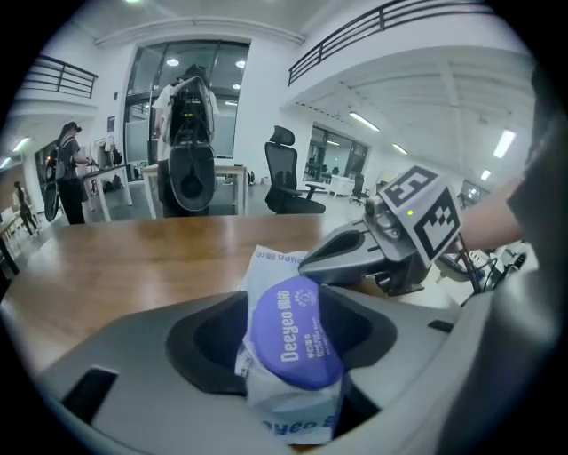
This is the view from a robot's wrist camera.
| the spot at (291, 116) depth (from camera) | 3275 mm |
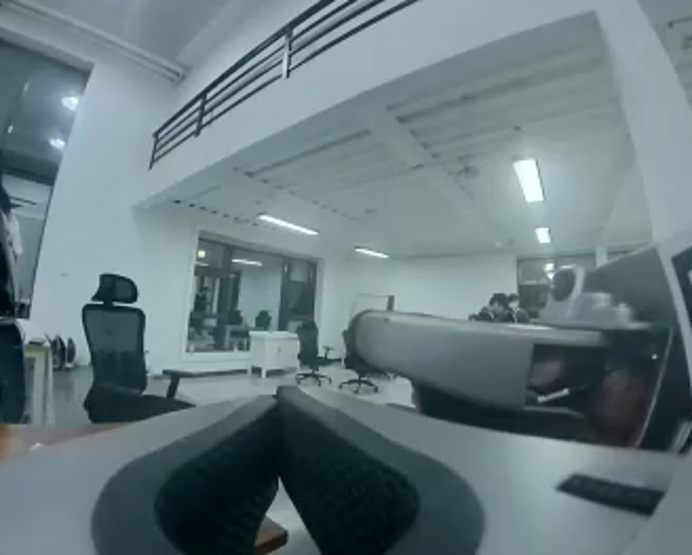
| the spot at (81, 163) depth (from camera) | 3135 mm |
